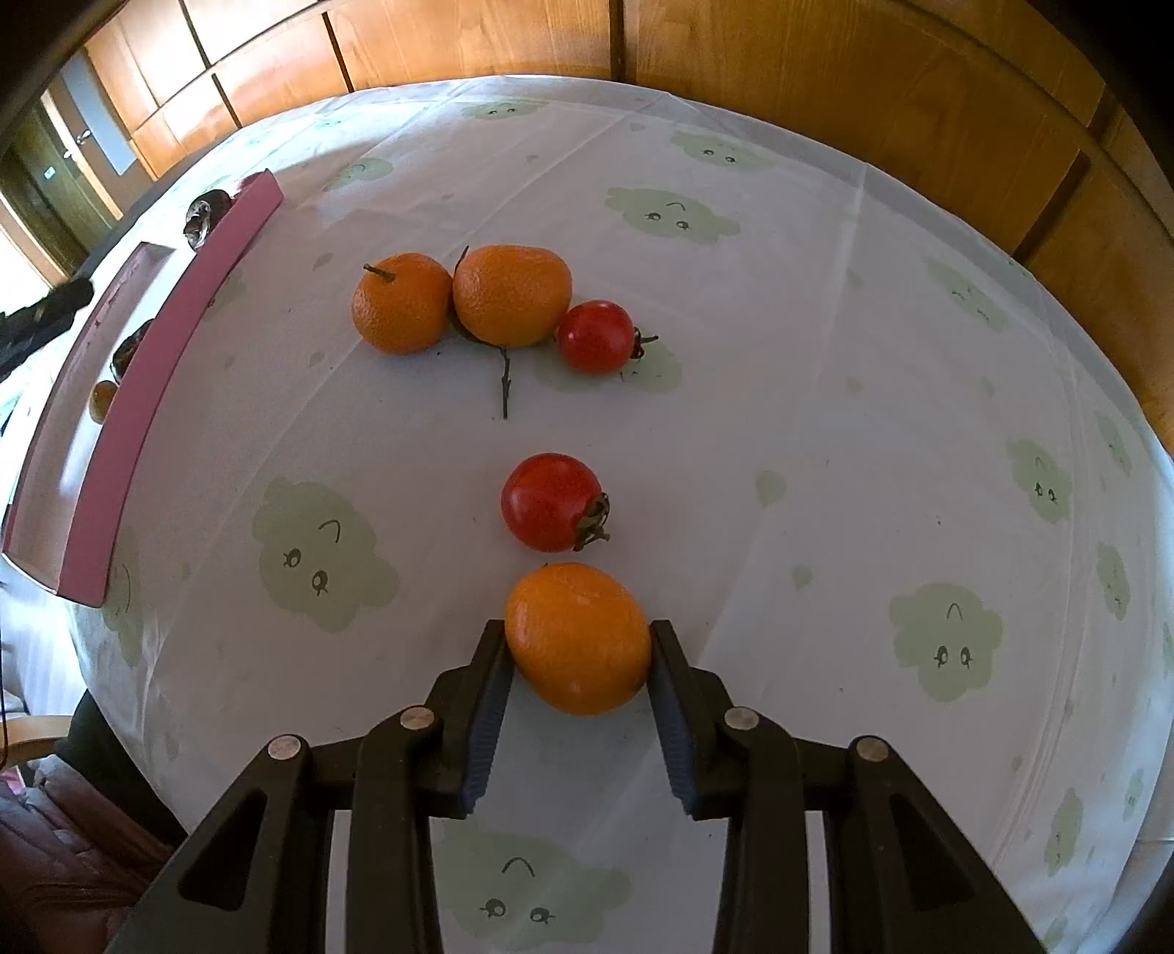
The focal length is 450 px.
Euclidean distance the small orange fruit located at (511, 293) to the tomato located at (552, 498): 7cm
breadth of the tomato located at (552, 498): 3cm
depth reading for the small orange fruit located at (511, 293): 13cm
